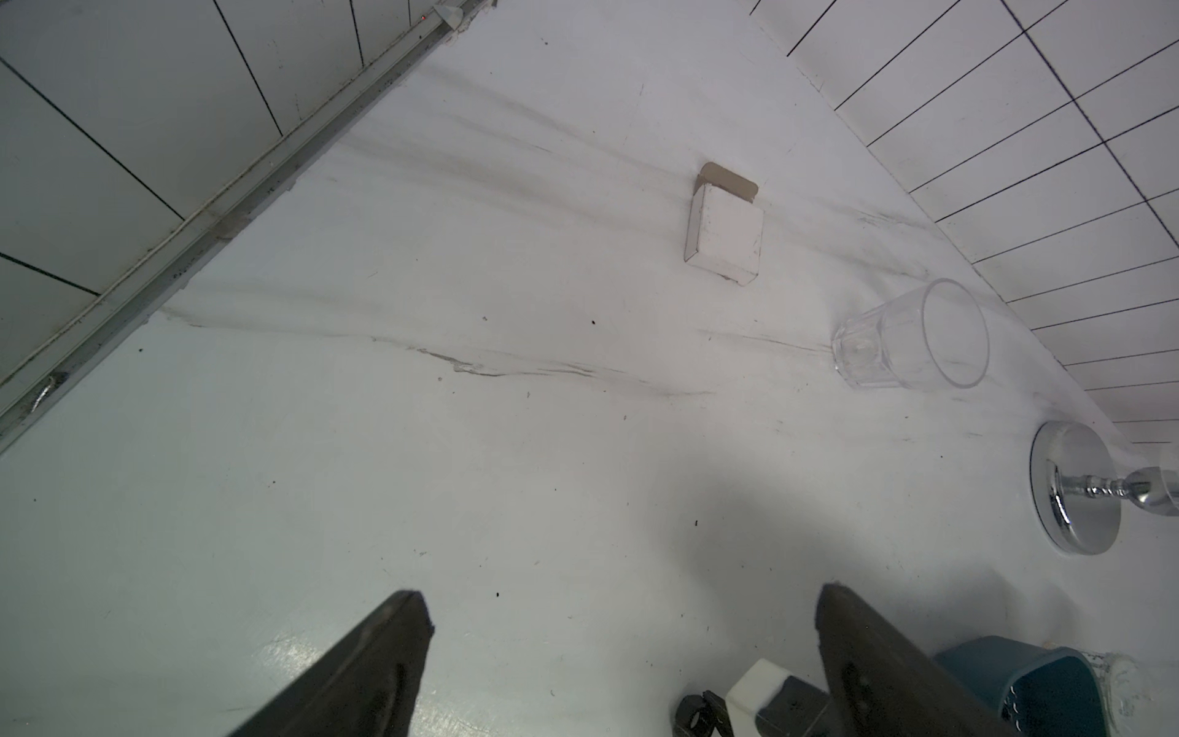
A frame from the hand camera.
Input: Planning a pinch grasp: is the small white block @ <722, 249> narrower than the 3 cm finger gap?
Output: No.
